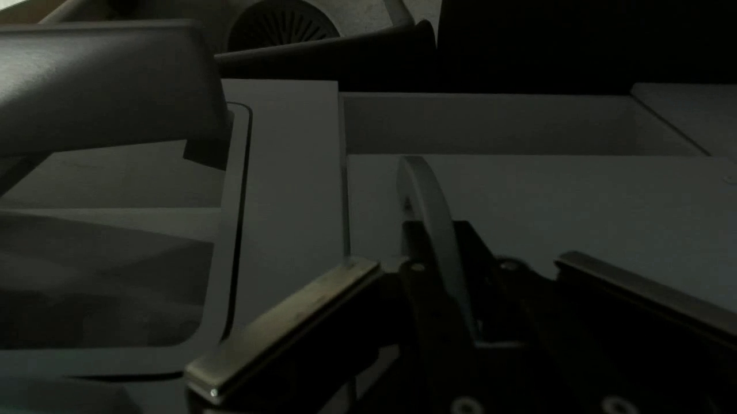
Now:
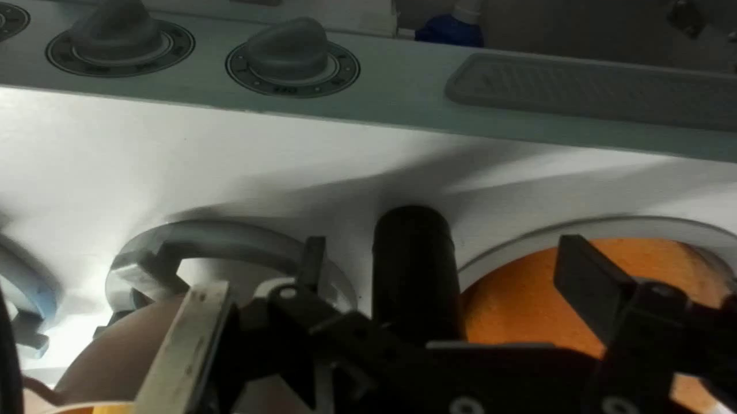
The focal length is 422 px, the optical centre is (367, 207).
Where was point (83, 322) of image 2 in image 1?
out of view
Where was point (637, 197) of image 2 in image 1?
out of view
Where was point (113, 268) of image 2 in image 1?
out of view
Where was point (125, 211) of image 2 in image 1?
out of view
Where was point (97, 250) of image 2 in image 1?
out of view
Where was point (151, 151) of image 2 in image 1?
out of view
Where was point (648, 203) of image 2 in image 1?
out of view
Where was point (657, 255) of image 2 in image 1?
out of view
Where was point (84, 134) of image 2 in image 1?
out of view
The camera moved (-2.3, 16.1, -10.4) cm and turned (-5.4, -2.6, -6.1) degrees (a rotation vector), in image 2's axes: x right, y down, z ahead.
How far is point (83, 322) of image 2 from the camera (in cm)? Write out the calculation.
Same point in image 1: out of view, so can't triangulate
Depth by eye ≈ 26.1 cm
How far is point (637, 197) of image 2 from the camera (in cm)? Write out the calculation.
Same point in image 1: out of view, so can't triangulate
Depth by eye ≈ 17.7 cm
